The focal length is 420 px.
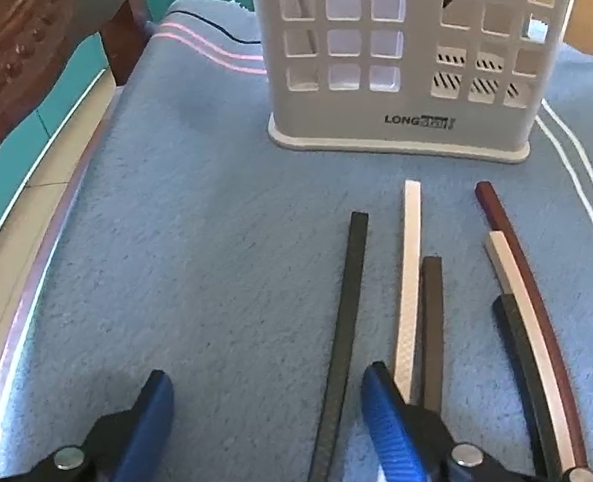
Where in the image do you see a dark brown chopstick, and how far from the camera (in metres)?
(431, 313), 0.133 metres

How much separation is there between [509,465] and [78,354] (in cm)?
13.8

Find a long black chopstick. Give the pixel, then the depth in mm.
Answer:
(345, 354), 126 mm

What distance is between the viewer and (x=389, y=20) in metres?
0.145

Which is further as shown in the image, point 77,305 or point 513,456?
point 77,305

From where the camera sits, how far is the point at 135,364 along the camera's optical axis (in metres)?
0.121

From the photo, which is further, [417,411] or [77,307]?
[77,307]

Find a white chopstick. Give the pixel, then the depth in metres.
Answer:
(409, 273), 0.143 metres

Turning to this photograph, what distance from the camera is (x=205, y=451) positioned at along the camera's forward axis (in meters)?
0.108

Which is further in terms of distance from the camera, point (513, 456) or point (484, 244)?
point (484, 244)

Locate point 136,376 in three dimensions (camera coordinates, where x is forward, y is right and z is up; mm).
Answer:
(119, -50, -42)

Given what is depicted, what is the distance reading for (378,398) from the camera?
10.4 centimetres

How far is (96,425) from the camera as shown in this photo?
0.083 metres

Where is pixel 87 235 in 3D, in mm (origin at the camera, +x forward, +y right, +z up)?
(137, -75, 3)

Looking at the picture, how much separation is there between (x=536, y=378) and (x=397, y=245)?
0.235 feet

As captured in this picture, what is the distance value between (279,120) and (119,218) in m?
0.089

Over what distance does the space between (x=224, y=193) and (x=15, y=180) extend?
0.854m

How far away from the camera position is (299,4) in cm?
14.4

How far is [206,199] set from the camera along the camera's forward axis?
0.571 feet

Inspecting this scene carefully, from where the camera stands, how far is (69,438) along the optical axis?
3.89 inches
